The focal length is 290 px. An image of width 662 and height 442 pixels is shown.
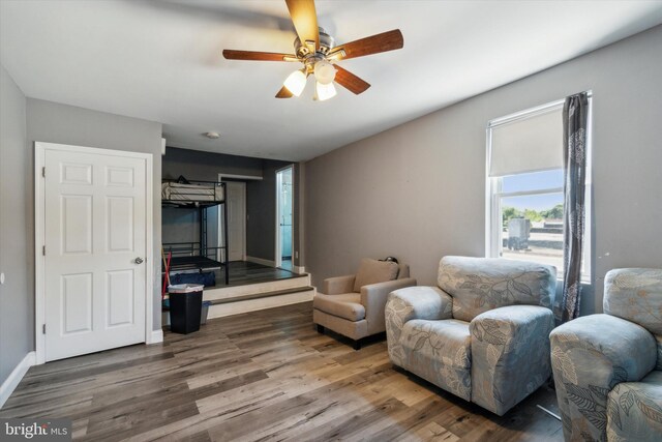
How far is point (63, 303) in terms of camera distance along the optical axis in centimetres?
278

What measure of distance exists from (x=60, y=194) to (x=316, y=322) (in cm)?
284

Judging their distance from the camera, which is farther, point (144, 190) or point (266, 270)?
point (266, 270)

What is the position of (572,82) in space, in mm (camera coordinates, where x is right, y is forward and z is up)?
(1790, 2174, 1027)

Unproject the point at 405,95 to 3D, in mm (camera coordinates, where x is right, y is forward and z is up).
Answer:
(687, 2686, 1146)

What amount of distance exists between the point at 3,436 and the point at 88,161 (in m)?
2.24

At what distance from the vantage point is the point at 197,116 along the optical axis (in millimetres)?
3127

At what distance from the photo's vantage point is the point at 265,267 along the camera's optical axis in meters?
6.18

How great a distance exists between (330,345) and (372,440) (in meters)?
1.40

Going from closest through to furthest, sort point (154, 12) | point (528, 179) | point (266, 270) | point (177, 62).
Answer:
point (154, 12), point (177, 62), point (528, 179), point (266, 270)

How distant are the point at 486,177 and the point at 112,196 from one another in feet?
12.1

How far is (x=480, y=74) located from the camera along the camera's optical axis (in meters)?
2.33

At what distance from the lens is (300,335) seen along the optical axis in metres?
3.35

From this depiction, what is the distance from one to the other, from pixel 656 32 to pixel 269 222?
19.1 feet

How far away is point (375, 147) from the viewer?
3893 mm

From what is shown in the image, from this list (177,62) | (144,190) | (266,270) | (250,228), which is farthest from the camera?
(250,228)

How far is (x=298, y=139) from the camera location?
13.2ft

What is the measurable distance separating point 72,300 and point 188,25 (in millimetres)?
2754

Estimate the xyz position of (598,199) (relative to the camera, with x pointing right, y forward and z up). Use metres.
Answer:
(1.87, 2.05, 0.15)

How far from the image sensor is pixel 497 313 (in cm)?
192

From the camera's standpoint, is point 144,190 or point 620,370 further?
point 144,190

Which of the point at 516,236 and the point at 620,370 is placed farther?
the point at 516,236

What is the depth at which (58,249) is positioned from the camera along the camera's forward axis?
2.75 meters
